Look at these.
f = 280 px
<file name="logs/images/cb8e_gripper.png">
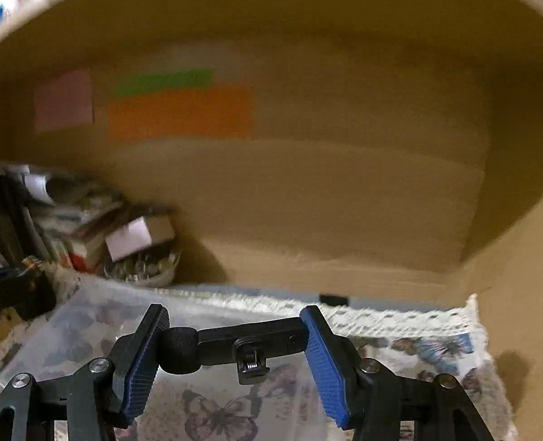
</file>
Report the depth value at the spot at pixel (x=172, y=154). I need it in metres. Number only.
0.34
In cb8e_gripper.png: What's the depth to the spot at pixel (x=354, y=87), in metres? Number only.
0.28
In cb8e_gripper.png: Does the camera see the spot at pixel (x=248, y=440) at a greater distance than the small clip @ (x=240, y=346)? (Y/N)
Y
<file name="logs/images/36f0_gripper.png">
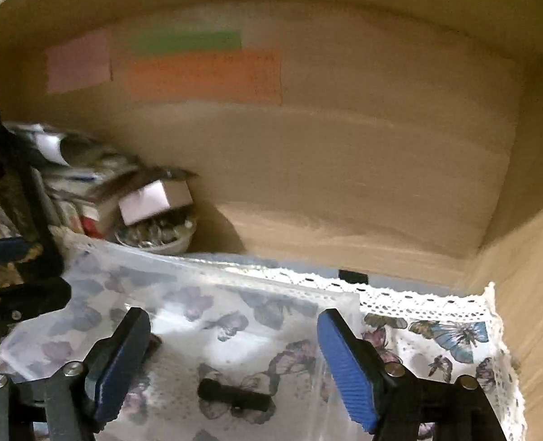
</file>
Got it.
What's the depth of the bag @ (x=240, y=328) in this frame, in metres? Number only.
0.27
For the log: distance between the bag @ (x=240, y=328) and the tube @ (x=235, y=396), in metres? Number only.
0.08
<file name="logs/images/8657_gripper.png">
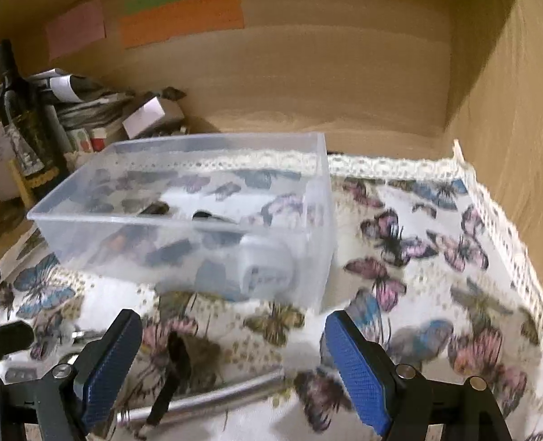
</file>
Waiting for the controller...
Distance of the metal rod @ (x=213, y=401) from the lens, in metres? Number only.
0.13
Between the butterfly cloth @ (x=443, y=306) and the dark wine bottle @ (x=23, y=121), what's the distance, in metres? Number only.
0.50
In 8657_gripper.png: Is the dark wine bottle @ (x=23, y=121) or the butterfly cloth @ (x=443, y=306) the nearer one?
butterfly cloth
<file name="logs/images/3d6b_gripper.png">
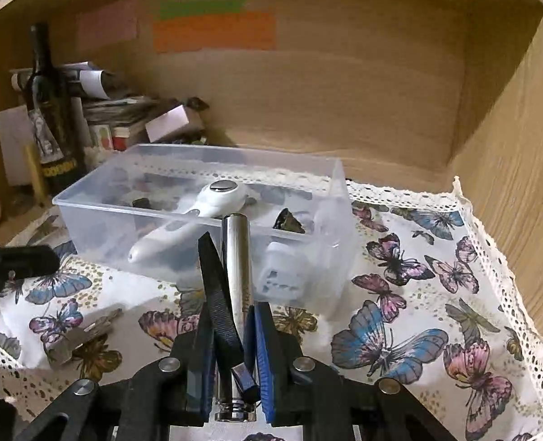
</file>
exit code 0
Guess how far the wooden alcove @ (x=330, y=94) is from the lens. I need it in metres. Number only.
0.40
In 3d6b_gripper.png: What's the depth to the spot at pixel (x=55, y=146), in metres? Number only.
0.30
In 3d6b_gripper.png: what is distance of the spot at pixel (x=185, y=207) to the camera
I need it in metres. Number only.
0.33
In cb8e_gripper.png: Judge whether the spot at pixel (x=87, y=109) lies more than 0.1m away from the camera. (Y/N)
Y
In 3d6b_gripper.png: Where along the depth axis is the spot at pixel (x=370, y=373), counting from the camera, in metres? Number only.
0.17
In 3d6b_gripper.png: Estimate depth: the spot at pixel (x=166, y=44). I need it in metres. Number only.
0.38
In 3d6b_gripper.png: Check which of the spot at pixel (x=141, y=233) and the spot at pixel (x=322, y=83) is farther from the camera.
spot at pixel (x=322, y=83)
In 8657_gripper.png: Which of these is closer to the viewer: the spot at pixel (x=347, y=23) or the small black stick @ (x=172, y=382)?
small black stick @ (x=172, y=382)
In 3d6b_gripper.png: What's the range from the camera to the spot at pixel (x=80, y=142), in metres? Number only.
0.34
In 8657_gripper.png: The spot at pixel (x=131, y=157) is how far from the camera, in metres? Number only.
0.32
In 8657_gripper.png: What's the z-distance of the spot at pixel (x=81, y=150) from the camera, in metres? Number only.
0.35
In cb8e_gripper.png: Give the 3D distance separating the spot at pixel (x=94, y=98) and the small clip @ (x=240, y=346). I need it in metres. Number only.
0.40
